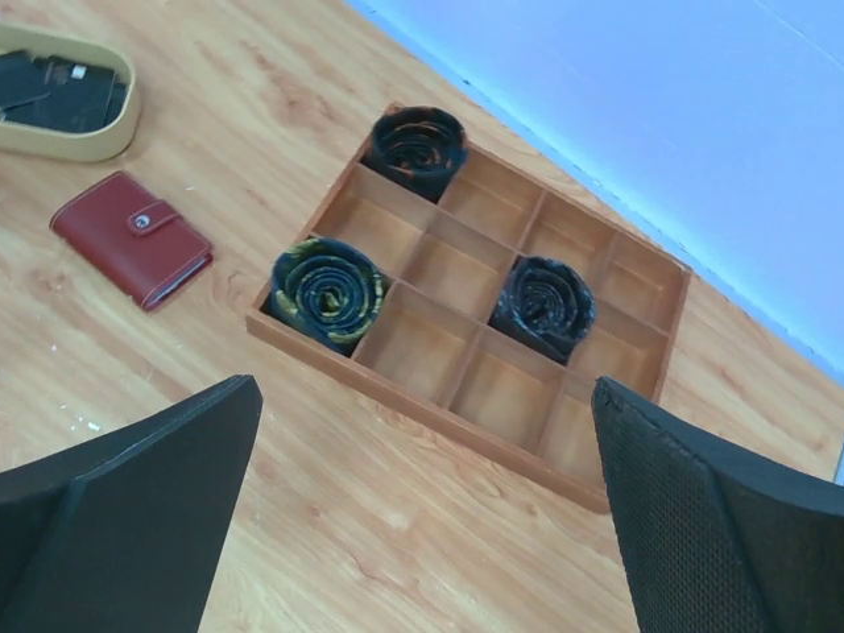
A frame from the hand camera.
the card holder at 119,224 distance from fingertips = 41.1 cm.
